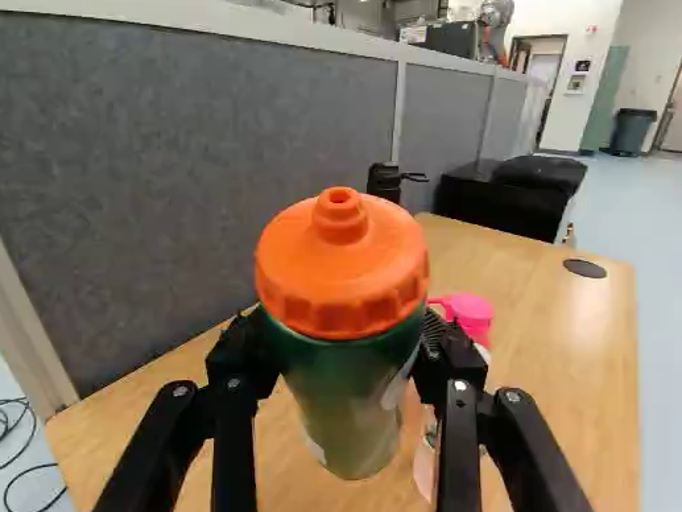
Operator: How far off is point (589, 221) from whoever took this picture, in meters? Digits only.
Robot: 2.945
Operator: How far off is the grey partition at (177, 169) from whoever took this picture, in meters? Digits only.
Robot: 0.466
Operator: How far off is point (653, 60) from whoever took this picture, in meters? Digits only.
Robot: 4.677
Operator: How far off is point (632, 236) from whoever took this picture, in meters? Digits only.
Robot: 2.625
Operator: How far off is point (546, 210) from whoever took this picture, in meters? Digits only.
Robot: 0.994
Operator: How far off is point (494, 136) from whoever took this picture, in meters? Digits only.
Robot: 1.620
